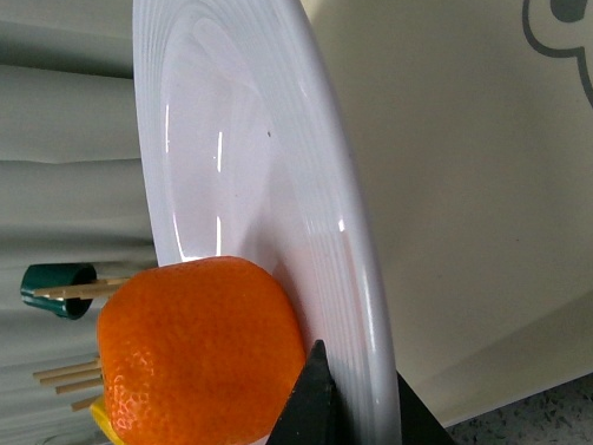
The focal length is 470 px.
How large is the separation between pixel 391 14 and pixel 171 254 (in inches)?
6.09

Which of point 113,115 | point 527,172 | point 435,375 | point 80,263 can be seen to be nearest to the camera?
point 527,172

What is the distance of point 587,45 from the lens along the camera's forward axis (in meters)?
0.13

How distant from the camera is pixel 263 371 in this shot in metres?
0.13

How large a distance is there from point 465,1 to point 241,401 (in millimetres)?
157

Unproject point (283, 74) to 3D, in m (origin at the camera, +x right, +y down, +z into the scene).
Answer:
(-0.002, -0.023, 0.076)

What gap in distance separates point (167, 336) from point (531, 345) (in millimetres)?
111

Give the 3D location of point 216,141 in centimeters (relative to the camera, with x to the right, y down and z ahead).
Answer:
(-3.1, -3.2, 18.5)

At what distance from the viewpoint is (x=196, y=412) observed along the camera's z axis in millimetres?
121

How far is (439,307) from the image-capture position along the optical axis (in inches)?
7.23

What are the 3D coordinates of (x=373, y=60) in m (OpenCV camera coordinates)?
(0.036, -0.076, 0.224)

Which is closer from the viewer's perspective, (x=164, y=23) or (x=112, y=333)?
(x=112, y=333)

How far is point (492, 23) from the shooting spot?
16.2 centimetres

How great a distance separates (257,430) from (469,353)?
0.277 ft

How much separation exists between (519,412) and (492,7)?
13.7cm

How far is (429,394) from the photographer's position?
0.620ft

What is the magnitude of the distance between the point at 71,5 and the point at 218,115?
202mm

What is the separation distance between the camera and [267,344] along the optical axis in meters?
0.13

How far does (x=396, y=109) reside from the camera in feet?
0.68

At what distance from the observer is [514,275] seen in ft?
0.50

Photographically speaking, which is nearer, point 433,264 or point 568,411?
point 568,411

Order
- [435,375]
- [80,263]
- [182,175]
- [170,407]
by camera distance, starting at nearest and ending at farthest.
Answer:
1. [170,407]
2. [435,375]
3. [182,175]
4. [80,263]

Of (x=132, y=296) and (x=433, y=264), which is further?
(x=433, y=264)
